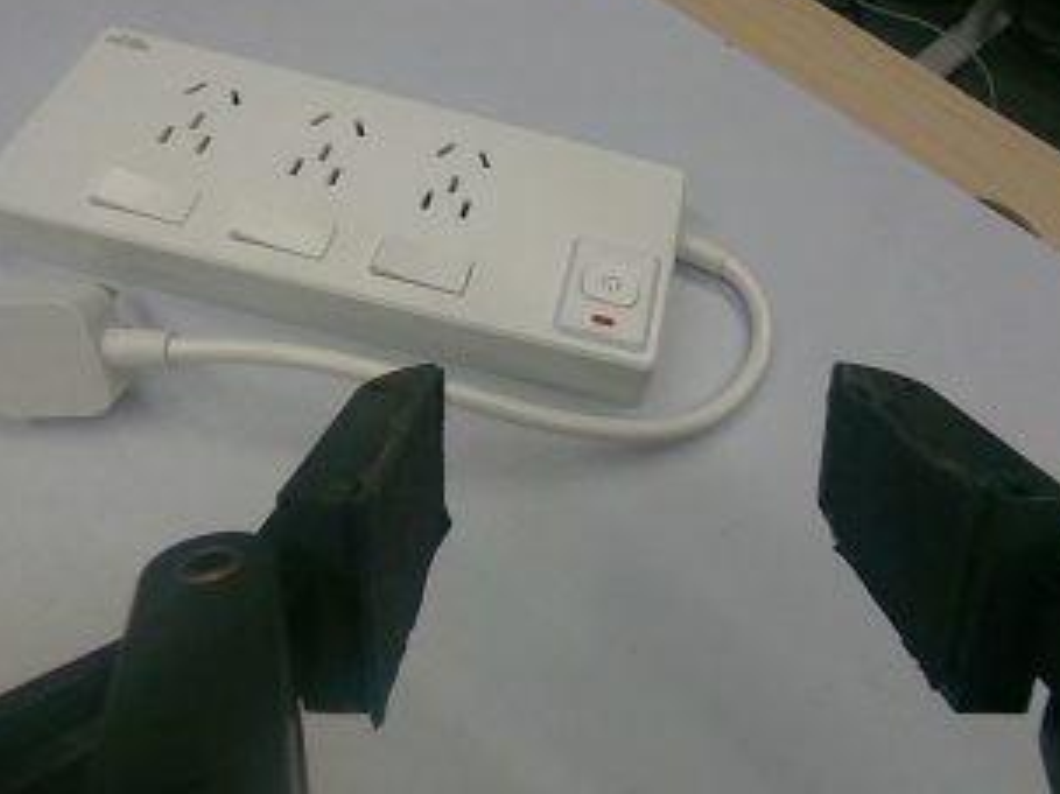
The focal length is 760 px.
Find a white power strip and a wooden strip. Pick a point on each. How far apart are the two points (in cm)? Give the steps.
White power strip: at (334, 218), depth ≈ 24.2 cm
Wooden strip: at (981, 155), depth ≈ 37.2 cm
Offset in the image plane ≈ 28.4 cm
Depth offset = 37.2 - 24.2 = 13.0 cm
Straight-line distance = √(offset in the image plane² + depth offset²) = √(28.4² + 13.0²) = 31.2 cm
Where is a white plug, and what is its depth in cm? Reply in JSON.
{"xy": [26, 355], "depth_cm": 20.3}
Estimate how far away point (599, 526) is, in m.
0.227
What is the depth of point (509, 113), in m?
0.311
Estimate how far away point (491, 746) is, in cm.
19.4
